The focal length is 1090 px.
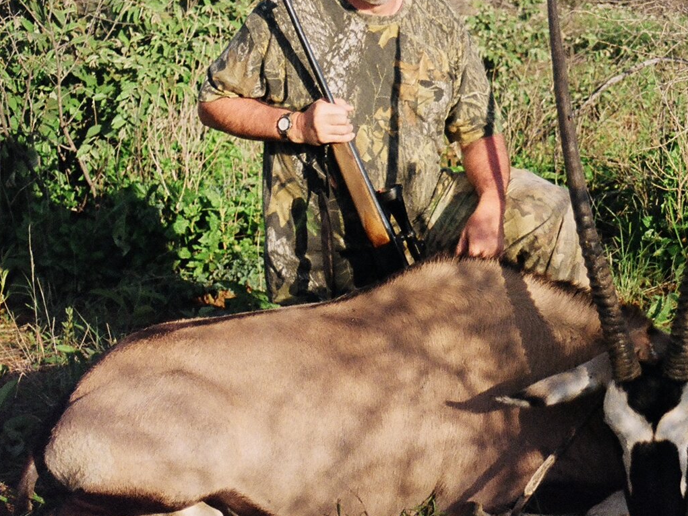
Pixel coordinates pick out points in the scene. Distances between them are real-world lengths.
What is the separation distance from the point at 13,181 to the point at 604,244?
3.49m

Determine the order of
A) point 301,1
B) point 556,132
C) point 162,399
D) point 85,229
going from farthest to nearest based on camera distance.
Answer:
point 556,132
point 85,229
point 301,1
point 162,399

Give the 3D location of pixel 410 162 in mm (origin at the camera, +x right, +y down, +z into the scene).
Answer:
(292, -420, 4728)

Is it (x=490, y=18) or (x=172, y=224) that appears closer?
(x=172, y=224)

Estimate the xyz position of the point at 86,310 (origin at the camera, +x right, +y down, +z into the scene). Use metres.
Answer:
(-1.39, 0.28, 5.99)

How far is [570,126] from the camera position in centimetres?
331

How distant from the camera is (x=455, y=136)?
483 centimetres

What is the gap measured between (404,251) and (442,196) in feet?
1.61

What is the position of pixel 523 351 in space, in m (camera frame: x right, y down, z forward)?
(0.62, 0.32, 3.75)

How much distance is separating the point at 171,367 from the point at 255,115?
1356 mm

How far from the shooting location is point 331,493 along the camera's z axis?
3643mm

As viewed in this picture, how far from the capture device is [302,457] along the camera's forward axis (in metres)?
3.61

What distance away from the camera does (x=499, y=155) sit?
473cm

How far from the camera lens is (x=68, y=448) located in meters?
3.53

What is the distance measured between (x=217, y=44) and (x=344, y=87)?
261 cm

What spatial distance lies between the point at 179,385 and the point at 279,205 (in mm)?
1458

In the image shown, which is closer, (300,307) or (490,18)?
(300,307)

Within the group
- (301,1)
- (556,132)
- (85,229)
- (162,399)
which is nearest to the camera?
(162,399)

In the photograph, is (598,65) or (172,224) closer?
(172,224)

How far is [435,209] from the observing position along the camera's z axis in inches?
190

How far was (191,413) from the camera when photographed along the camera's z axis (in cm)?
353

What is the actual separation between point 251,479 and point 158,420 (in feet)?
1.17

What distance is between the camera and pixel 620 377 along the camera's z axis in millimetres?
3310
